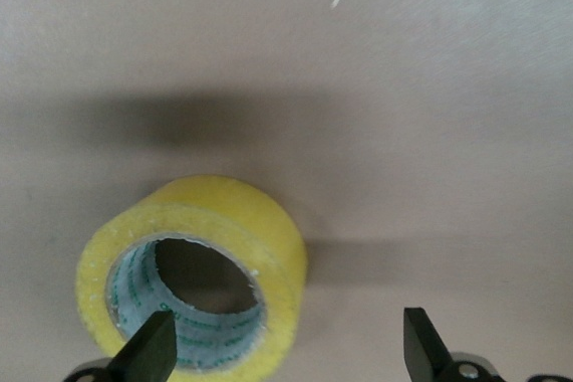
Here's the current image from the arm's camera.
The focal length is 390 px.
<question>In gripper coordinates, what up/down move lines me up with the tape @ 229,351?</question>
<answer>41 millimeters down</answer>
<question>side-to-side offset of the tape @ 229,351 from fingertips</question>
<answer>36 millimeters to the left</answer>
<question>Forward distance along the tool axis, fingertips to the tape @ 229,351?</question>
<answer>about 42 millimeters</answer>
